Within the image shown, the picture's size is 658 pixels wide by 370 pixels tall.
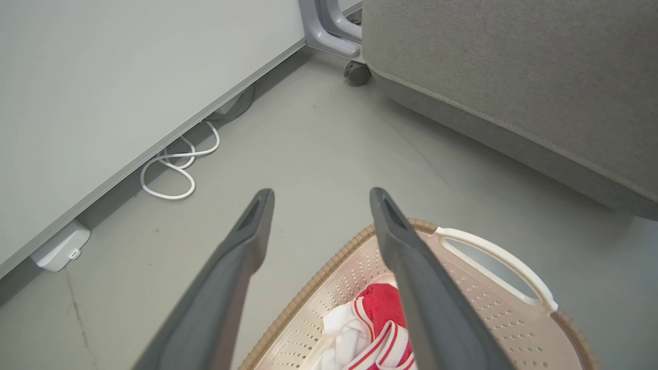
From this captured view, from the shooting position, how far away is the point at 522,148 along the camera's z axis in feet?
1.20

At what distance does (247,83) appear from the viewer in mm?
581

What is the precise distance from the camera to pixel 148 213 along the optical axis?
0.50 m

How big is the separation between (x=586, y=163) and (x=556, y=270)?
0.527ft

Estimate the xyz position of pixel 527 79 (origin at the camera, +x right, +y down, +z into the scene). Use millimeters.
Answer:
(235, -116, 291)

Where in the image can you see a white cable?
(175,164)

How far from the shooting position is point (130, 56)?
38.9 cm

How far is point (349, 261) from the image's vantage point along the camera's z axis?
26.8 cm

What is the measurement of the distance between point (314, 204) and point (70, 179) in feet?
1.39

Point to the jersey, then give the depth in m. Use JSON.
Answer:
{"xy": [378, 308], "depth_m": 0.315}

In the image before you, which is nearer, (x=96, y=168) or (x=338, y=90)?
(x=96, y=168)

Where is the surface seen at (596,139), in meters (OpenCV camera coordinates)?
(0.308, -0.045, 0.276)

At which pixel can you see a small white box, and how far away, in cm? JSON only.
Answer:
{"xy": [59, 246], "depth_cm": 44.5}

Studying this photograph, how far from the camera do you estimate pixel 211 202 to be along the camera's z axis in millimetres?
494

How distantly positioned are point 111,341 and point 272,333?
0.35 metres

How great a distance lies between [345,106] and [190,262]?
1.481ft

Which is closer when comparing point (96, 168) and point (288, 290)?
point (288, 290)

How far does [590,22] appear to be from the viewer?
22.2cm

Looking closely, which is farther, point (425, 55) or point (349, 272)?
point (425, 55)

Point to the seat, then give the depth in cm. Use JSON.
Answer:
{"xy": [514, 67], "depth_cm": 29.3}

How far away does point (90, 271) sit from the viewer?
44.6 centimetres
